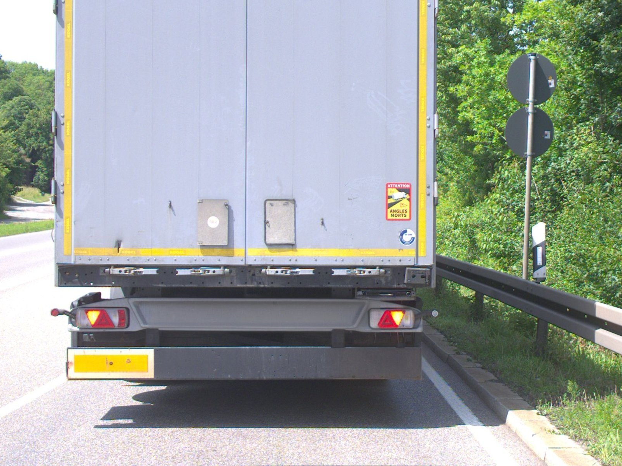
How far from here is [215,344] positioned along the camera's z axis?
992 centimetres

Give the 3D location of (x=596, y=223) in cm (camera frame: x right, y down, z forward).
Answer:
(418, -14, 1941)

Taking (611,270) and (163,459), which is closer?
(163,459)

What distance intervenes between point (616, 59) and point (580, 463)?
12618 millimetres

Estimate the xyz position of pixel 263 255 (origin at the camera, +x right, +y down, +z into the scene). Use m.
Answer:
(-0.31, 0.15, 8.80)

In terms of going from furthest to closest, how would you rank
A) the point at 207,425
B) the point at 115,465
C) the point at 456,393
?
1. the point at 456,393
2. the point at 207,425
3. the point at 115,465

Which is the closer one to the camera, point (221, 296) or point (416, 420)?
point (416, 420)

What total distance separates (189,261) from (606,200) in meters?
11.3

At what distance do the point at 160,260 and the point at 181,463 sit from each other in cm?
142

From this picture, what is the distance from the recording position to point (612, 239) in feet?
53.6

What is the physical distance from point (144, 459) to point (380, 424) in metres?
1.91

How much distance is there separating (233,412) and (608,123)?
44.3ft

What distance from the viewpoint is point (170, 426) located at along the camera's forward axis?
9223 millimetres

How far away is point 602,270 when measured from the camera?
1653cm

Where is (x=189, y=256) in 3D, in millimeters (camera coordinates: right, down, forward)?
(-801, 152, 8797)

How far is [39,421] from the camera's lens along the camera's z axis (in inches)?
366

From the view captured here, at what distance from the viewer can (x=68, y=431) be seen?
8.98 m

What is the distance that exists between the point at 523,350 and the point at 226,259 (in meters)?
4.77

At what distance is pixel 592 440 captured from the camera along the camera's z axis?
7953mm

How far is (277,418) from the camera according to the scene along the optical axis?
31.5ft

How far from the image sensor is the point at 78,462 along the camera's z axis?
8104mm

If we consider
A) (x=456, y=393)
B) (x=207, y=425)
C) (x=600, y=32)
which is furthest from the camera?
(x=600, y=32)
